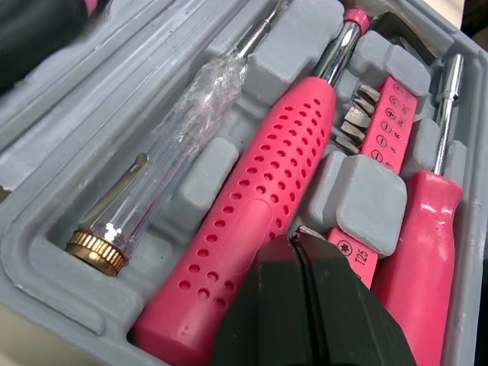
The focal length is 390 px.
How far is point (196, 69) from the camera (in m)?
0.120
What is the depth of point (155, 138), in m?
0.105
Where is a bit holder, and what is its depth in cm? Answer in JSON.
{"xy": [378, 143], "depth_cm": 13.6}
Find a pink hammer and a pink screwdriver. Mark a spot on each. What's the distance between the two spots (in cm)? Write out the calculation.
Pink hammer: pixel (264, 193), depth ≈ 10.6 cm
Pink screwdriver: pixel (423, 262), depth ≈ 11.9 cm
Offset across the image ≈ 5.3 cm
Depth offset = 11.9 - 10.6 = 1.3 cm
Straight-line distance = √(offset across the image² + depth offset²) = √(5.3² + 1.3²) = 5.5 cm
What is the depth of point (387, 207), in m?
0.123
